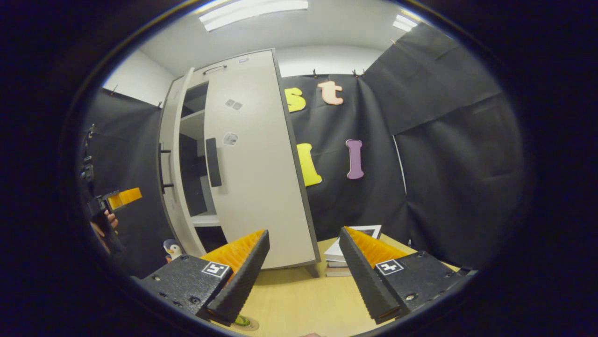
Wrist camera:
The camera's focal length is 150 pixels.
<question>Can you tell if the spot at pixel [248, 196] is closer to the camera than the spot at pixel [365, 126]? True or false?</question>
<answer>True.</answer>
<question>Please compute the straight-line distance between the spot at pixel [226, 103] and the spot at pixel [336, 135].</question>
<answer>74 cm</answer>
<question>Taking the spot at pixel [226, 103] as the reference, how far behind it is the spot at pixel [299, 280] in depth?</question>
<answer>Roughly 7 cm farther from the camera.</answer>
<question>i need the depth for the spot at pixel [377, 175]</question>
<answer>That's 95 cm.</answer>
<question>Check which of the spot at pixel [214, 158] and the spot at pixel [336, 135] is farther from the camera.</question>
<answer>The spot at pixel [336, 135] sits farther back.</answer>
